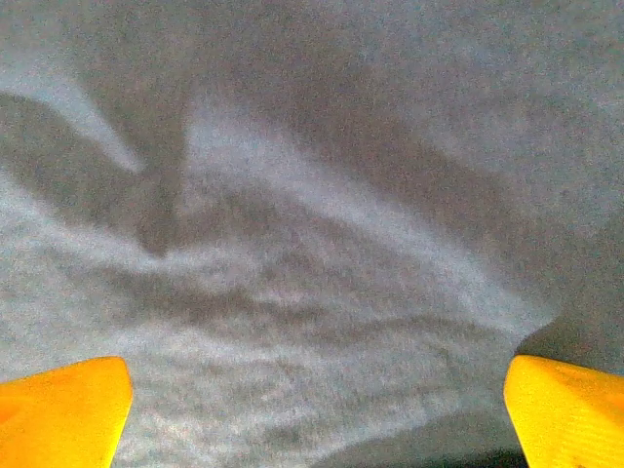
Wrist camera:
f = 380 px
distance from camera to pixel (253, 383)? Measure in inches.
4.3 inches
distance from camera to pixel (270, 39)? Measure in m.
0.072 metres
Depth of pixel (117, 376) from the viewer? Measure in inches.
3.5 inches
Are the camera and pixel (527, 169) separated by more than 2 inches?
yes
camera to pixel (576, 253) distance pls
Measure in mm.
79 millimetres
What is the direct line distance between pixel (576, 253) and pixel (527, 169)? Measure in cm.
2.2 centimetres
